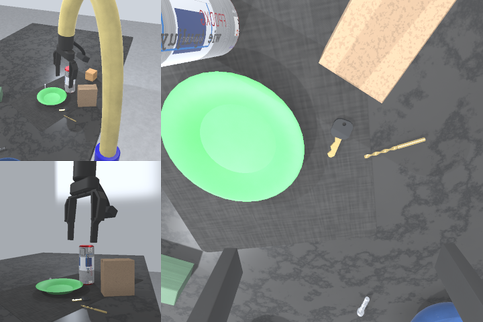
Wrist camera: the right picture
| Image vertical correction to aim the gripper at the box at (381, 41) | up |
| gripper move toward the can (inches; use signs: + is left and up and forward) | [+3.2, +3.8, +2.1] |
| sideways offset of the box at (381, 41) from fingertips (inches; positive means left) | -0.9 |
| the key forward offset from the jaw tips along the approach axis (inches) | 5.9 |
